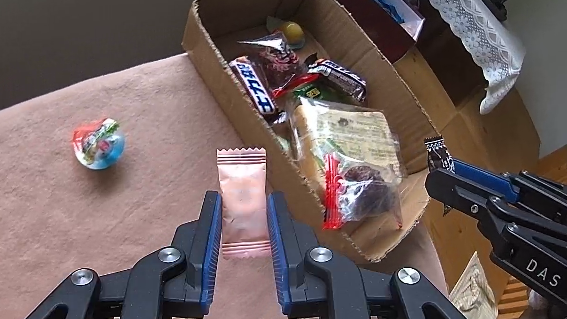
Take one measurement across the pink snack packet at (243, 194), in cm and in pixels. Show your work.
True size ≈ 5.0 cm
Endpoints: (241, 148), (246, 257)
Apparent size = √((246 - 241)² + (257 - 148)²) = 109 px
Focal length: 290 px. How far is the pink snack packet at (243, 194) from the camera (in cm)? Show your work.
Depth = focal length · true size / apparent size = 290 · 5.0 / 109 = 13.3 cm
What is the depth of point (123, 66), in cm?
89.1
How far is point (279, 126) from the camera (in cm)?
27.2
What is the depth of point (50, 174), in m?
0.19
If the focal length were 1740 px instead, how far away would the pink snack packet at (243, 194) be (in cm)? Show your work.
Depth = focal length · true size / apparent size = 1740 · 5.0 / 109 = 79.8 cm
